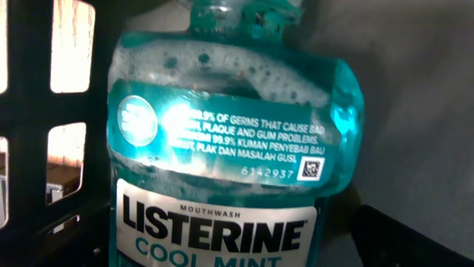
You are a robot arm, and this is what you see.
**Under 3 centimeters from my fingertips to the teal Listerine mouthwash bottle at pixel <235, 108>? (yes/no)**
No.

